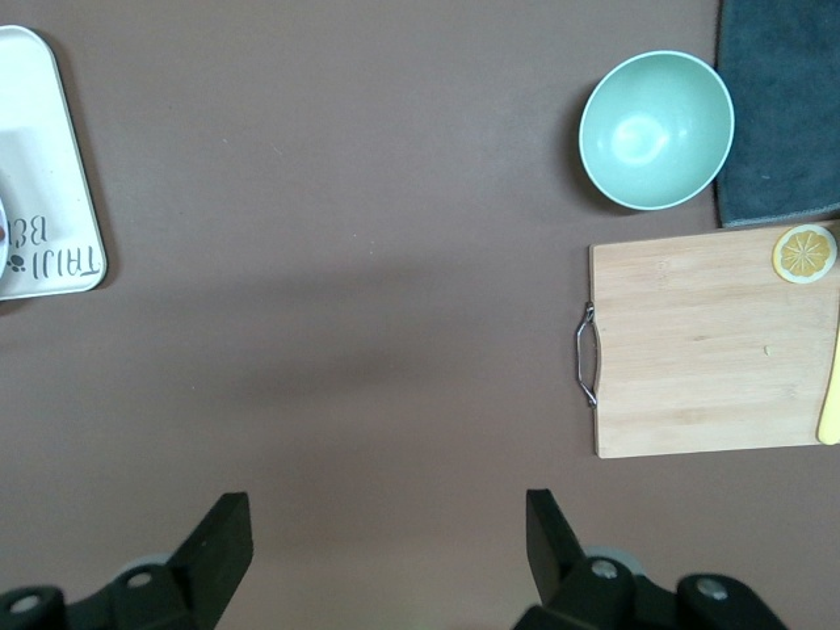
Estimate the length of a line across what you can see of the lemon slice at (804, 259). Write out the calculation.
Actual size ≈ 5.7 cm
Opposite edges: (804, 225), (804, 282)
Apparent size = 282 − 225 = 57 px
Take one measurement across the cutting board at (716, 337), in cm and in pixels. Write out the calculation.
Actual size ≈ 23.4 cm
Opposite edges: (710, 234), (723, 449)
Apparent size = √((723 − 710)² + (449 − 234)²) = 215 px
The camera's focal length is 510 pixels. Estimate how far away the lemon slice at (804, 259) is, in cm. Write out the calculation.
Distance = focal length × actual size ÷ apparent size = 510 × 5.7 ÷ 57 = 51.0 cm
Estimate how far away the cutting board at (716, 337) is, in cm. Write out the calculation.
Distance = focal length × actual size ÷ apparent size = 510 × 23.4 ÷ 215 = 55.5 cm
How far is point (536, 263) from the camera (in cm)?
52.8
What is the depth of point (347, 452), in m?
0.588
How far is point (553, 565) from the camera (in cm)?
11.8
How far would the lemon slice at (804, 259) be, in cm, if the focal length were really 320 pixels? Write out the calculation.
Distance = focal length × actual size ÷ apparent size = 320 × 5.7 ÷ 57 = 32.0 cm
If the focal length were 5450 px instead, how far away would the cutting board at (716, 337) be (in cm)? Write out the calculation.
Distance = focal length × actual size ÷ apparent size = 5450 × 23.4 ÷ 215 = 593.2 cm
